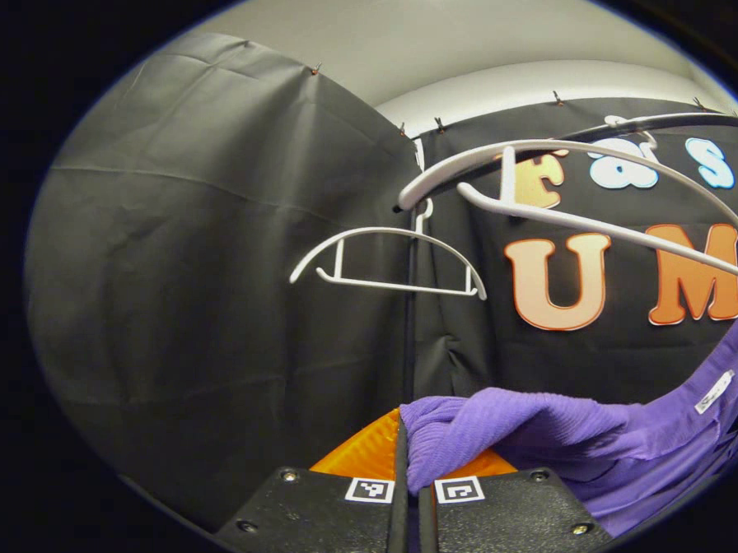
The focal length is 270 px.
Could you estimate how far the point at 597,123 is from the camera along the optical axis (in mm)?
474

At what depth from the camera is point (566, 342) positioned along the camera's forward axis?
561 millimetres

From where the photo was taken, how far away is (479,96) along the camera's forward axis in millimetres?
1313

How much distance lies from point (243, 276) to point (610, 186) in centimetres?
94.9

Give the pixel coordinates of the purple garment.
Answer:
(631, 429)

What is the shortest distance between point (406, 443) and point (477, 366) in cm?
84.4

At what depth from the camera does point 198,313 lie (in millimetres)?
361

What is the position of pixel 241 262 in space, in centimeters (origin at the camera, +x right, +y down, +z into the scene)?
(-23.1, -2.9, 43.7)

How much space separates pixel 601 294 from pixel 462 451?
28.26 inches

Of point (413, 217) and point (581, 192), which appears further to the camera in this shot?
point (581, 192)

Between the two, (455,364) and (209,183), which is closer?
(209,183)

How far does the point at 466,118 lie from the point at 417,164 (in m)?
0.32

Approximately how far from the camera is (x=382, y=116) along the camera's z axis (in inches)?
33.89

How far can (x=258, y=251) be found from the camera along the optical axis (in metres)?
0.46

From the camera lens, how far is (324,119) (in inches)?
24.72

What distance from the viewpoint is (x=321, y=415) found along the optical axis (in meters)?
0.48

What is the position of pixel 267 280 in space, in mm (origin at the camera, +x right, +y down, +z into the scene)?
(-193, 6, 471)

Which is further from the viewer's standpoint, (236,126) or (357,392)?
(357,392)
